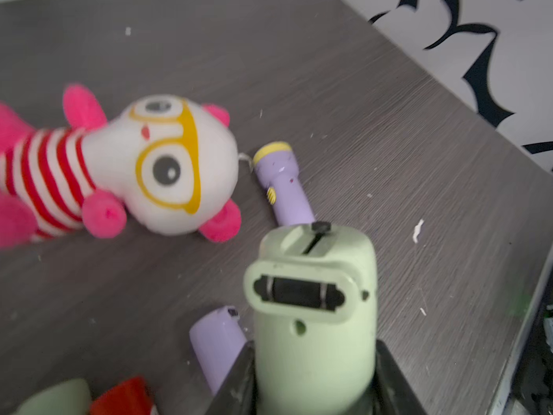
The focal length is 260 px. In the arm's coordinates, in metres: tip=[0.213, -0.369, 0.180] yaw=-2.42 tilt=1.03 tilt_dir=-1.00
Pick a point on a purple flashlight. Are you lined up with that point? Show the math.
Purple flashlight: pixel (277, 169)
Where the gripper would land if it went straight down: (309, 356)
Offset right in the picture ~ -0.006 m
Offset up in the picture ~ 0.170 m
Picture right, in the arm's axes = (cos(yaw), sin(yaw)) = (cos(-2.42), sin(-2.42)) = (-0.751, -0.661)
Picture up, in the arm's axes = (-sin(yaw), cos(yaw)) = (0.661, -0.751)
Move = offset right * picture right + offset up * picture up = -0.006 * (-0.751, -0.661) + 0.170 * (0.661, -0.751) = (0.117, -0.124) m
New position = tip + move = (0.213, -0.369) + (0.117, -0.124) = (0.330, -0.493) m
Length of the move = sqrt(0.117**2 + (-0.124)**2) = 0.170 m
Lined up (within 0.02 m)? 0.170 >= 0.02, so no
